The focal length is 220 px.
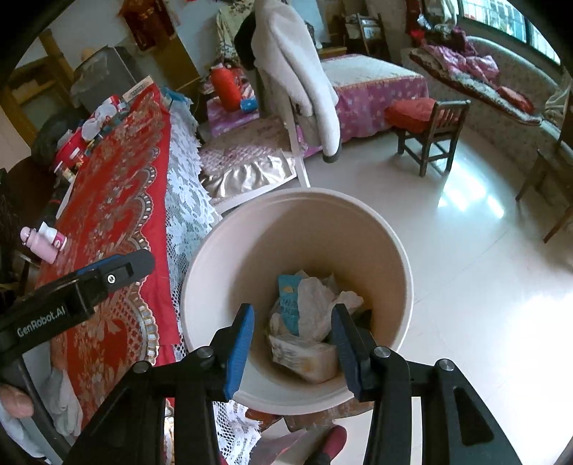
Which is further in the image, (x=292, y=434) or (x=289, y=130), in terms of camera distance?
(x=289, y=130)

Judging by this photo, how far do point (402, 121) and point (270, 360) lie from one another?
1206mm

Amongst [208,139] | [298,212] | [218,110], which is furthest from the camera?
[218,110]

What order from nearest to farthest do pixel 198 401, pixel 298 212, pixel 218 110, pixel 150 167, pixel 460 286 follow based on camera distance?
1. pixel 198 401
2. pixel 298 212
3. pixel 150 167
4. pixel 460 286
5. pixel 218 110

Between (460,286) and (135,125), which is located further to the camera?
(460,286)

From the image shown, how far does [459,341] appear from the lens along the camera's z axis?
0.629 meters

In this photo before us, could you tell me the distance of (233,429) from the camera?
0.585 ft

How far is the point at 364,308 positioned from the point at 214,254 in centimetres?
25.5

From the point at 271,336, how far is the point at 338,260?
0.178 m

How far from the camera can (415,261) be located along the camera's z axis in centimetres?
88.2

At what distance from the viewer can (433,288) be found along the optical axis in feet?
2.595

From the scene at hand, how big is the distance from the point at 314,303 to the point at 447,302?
75.7 cm

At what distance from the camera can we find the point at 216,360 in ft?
0.233

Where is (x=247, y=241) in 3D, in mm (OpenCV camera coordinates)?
(-60, 13, 335)

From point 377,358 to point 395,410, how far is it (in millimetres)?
25

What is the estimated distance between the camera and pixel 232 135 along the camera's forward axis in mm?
915

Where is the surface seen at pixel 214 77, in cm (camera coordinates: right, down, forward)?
(-38.7, -86.5, 95.7)

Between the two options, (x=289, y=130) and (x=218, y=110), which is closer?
(x=289, y=130)

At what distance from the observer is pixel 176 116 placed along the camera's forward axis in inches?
26.26

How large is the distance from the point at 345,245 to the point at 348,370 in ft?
0.851

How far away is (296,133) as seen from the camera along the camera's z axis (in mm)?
713

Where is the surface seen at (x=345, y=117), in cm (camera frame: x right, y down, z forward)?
(36.7, -73.3, 123.4)

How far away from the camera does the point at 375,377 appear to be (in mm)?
61
